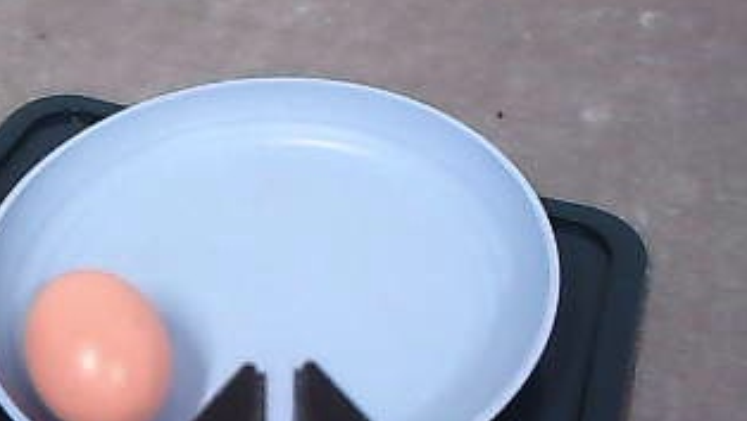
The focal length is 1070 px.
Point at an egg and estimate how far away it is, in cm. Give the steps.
Position in the image: (96, 350)
Endpoints: (24, 354), (170, 354)
Span in the image = 170 − 24 = 146 px
Actual span ≈ 4.4 cm
Depth = focal length × actual span ÷ span in the image = 1070 × 4.4 ÷ 146 = 32.2 cm
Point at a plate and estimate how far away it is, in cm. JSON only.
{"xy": [327, 236], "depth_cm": 40.3}
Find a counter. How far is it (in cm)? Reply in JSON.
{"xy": [731, 22], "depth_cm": 52.2}
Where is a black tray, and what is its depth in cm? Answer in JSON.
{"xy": [576, 403], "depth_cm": 34.9}
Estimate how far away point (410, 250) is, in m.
0.394
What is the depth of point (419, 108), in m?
0.422
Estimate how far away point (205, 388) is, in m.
0.354
